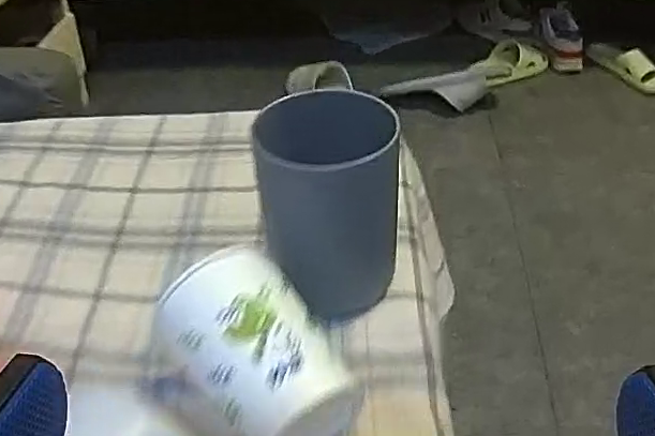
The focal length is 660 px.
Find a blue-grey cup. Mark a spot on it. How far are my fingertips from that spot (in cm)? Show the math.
Where the fingertips would meet: pixel (351, 353), depth ≈ 12.9 cm
Blue-grey cup: pixel (307, 219), depth ≈ 30.2 cm
Ahead = object depth - fingertip depth = 30.2 - 12.9 = 17.3 cm
Right of the fingertips ≈ -1.9 cm
Down from the fingertips ≈ -1.5 cm
Distance = √(ahead² + right² + down²) = √(17.3² + (-1.9)² + (-1.5)²) = 17.5 cm
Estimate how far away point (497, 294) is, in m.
1.038
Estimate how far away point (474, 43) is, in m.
1.745
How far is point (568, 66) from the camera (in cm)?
160.4
